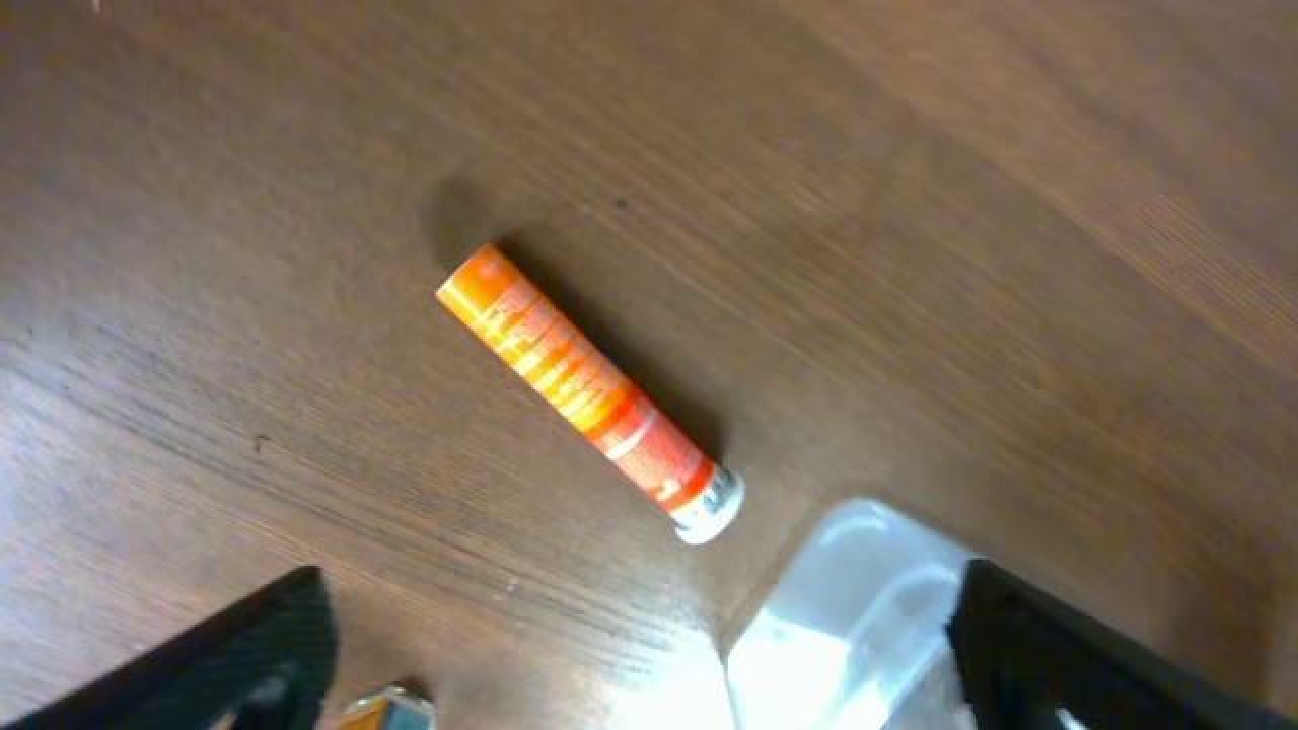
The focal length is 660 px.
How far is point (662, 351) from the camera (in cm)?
27.2
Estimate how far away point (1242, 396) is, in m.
0.300
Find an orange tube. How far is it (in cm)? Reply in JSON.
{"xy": [489, 295], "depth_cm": 23.3}
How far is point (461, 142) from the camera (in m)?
0.245
